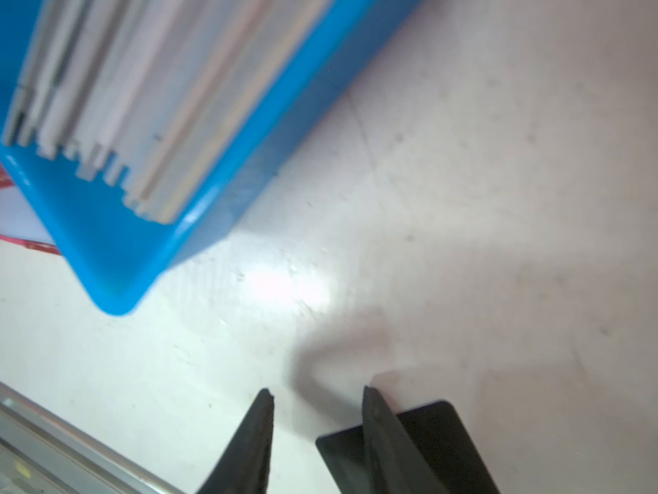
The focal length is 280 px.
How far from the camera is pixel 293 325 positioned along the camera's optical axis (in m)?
0.102

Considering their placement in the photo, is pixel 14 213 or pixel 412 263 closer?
pixel 412 263

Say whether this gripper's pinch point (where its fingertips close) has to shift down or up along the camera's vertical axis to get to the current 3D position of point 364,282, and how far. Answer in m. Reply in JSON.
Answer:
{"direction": "up", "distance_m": 0.039}

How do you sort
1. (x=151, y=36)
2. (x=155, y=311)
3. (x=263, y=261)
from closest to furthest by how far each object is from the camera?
(x=151, y=36) < (x=263, y=261) < (x=155, y=311)

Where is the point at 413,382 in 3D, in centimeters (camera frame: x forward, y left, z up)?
(9.2, -2.7, -4.2)

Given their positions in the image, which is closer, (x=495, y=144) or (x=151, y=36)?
(x=151, y=36)

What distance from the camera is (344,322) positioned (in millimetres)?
96

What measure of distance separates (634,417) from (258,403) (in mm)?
102

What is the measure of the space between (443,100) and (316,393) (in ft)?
0.324

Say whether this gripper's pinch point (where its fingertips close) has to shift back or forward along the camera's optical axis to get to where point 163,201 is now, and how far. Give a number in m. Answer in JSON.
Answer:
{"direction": "back", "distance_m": 0.037}

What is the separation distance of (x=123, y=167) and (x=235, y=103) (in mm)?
34

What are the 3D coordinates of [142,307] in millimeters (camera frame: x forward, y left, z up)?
(123, 86, -26)

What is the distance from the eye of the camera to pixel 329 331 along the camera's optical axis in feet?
0.321

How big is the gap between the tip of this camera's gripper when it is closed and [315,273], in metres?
0.041

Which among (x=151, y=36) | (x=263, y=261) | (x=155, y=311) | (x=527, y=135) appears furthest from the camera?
(x=155, y=311)

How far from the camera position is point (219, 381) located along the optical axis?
117mm

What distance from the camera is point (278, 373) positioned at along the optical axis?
0.107 m

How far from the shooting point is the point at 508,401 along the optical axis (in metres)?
0.085

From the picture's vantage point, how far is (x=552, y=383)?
0.081 m

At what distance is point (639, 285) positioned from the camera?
0.072m

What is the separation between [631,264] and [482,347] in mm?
40

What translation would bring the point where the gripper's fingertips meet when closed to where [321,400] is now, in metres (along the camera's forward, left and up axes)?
(0.009, -0.003, -0.004)

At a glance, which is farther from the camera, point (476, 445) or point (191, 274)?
point (191, 274)

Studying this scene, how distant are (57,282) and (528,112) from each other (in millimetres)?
210

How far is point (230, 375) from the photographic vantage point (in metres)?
0.114

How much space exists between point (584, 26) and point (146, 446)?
0.727ft

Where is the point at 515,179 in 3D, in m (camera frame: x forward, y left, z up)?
(0.075, -0.048, 0.016)
